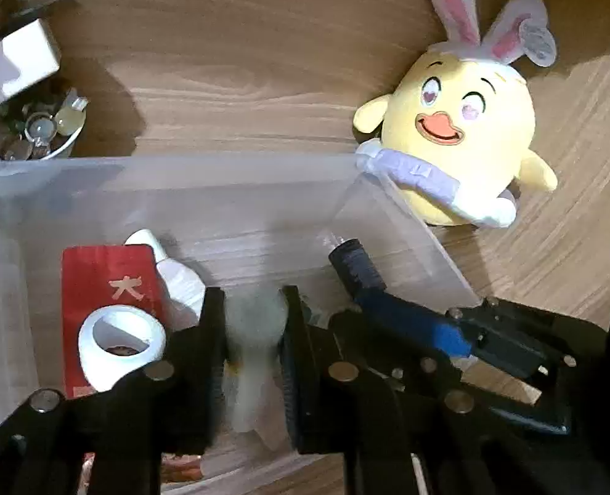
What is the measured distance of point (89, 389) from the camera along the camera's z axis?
0.141 metres

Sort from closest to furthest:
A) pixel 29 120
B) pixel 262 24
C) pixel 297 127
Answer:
pixel 29 120
pixel 262 24
pixel 297 127

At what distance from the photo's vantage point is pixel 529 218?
1.223 ft

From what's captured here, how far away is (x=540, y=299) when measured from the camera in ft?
1.207

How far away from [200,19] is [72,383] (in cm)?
26.2

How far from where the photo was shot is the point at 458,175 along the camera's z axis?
0.308 m

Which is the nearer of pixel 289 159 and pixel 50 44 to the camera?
pixel 50 44

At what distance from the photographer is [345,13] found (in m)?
0.292

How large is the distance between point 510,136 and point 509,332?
0.717 ft

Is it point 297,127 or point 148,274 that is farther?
point 297,127

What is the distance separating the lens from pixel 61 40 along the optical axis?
0.656ft

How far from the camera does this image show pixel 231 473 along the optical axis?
0.558 feet

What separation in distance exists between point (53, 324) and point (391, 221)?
22.9 cm

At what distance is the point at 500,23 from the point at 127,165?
37.7 cm

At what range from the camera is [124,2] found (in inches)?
8.00

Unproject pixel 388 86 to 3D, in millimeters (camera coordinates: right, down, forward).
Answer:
(98, -176, 390)

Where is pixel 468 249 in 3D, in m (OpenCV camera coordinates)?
(0.184, 0.006, 0.398)

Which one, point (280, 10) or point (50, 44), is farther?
point (280, 10)

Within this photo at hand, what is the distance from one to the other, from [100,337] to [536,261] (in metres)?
0.416

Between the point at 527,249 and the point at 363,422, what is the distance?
0.395m

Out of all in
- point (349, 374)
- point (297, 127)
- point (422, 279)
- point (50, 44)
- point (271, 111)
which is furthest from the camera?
point (297, 127)

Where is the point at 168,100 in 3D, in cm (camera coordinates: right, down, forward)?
(-11.4, -12.4, 28.8)

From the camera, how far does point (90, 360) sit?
137 millimetres
